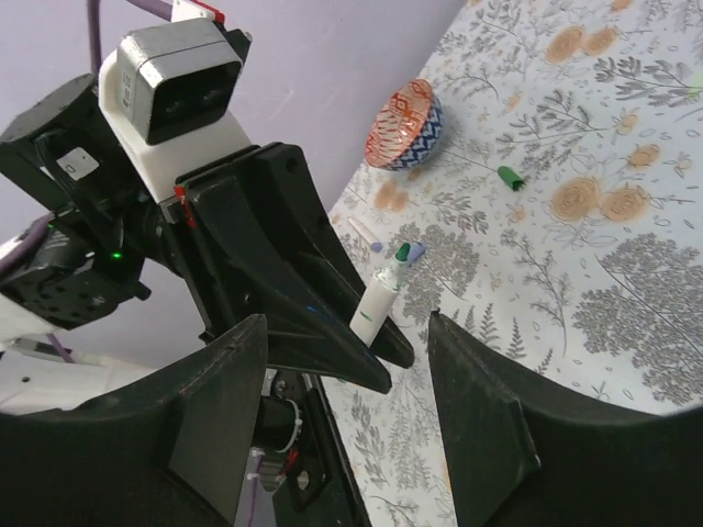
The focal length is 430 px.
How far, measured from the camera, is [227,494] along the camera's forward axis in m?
0.10

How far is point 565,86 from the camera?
15.86 inches

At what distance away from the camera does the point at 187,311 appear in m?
0.78

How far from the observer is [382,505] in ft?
1.29

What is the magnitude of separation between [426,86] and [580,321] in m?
0.33

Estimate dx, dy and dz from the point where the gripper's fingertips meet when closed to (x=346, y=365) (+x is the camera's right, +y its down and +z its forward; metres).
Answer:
(-0.001, 0.025, 0.050)

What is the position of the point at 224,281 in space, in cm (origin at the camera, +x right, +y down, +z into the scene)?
(-6.0, 0.6, 20.3)

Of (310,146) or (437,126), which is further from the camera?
(310,146)

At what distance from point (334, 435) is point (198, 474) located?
0.43 metres

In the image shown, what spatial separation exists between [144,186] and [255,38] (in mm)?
437

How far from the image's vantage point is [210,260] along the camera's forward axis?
0.20m

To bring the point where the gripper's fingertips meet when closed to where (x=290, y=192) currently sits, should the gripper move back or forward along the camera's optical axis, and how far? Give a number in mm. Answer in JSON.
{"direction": "forward", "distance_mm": 59}

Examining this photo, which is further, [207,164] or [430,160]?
[430,160]

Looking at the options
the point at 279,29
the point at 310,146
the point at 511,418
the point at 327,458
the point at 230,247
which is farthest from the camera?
the point at 310,146

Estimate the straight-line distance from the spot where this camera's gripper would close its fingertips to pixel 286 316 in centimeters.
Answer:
6.4

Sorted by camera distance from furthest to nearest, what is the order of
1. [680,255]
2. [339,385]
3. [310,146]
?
[310,146] → [339,385] → [680,255]

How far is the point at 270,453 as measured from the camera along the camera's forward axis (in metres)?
0.56

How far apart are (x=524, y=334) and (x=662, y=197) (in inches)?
5.38

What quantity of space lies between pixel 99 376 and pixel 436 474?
345mm

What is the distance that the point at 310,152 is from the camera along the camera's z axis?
0.69 metres

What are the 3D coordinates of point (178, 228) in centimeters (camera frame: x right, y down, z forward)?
(-7.9, -1.8, 19.7)

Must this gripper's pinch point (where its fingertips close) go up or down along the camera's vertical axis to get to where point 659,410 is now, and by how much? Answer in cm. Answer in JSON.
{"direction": "down", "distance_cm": 6.5}

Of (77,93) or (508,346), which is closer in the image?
(77,93)

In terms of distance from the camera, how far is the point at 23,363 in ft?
1.36

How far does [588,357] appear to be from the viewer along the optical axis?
0.30 m

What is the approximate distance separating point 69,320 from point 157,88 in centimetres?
21.3

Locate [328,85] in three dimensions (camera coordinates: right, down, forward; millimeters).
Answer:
(-35, -277, 649)
